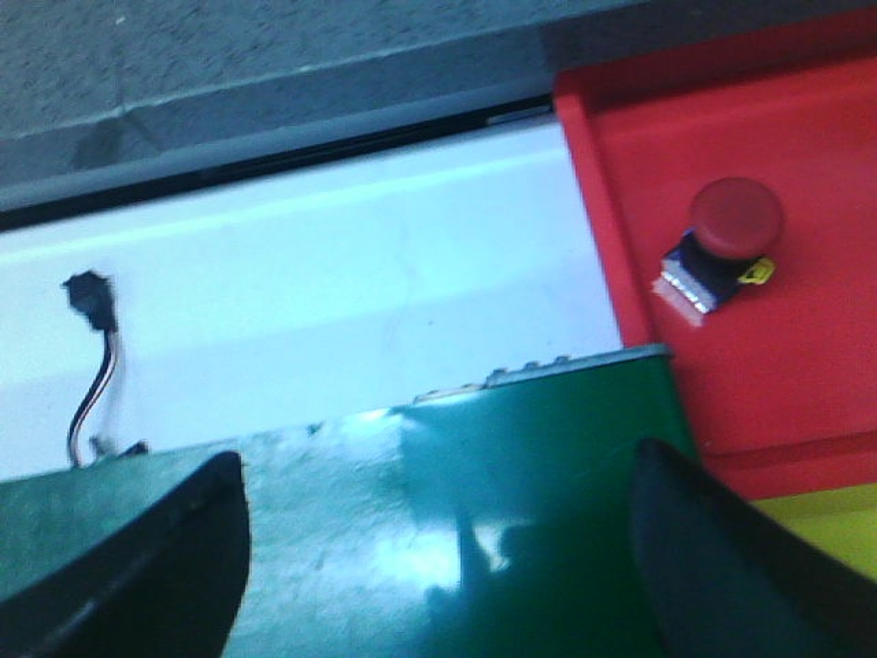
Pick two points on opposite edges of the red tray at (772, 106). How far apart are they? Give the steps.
Physical size ≈ 23.1 cm
Edges: (713, 42), (805, 491)
Apparent size = √((805 − 713)² + (491 − 42)²) = 458 px
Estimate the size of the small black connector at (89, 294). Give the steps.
Physical size ≈ 3.5 cm
Edges: (83, 273), (101, 329)
Apparent size = √((101 − 83)² + (329 − 273)²) = 59 px
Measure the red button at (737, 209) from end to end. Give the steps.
Physical size ≈ 3.6 cm
Edges: (737, 178), (737, 259)
Apparent size = 259 − 178 = 81 px
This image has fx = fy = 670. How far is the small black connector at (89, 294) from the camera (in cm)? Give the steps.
Distance = focal length × physical size ÷ apparent size = 670 × 3.5 ÷ 59 = 39.7 cm
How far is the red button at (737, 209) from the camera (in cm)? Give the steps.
Distance = focal length × physical size ÷ apparent size = 670 × 3.6 ÷ 81 = 29.8 cm
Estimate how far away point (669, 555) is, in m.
0.10
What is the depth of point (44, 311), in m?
0.42
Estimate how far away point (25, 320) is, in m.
0.42
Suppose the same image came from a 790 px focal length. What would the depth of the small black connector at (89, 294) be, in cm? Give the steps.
Distance = focal length × physical size ÷ apparent size = 790 × 3.5 ÷ 59 = 46.9 cm
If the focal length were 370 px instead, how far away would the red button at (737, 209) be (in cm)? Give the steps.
Distance = focal length × physical size ÷ apparent size = 370 × 3.6 ÷ 81 = 16.4 cm
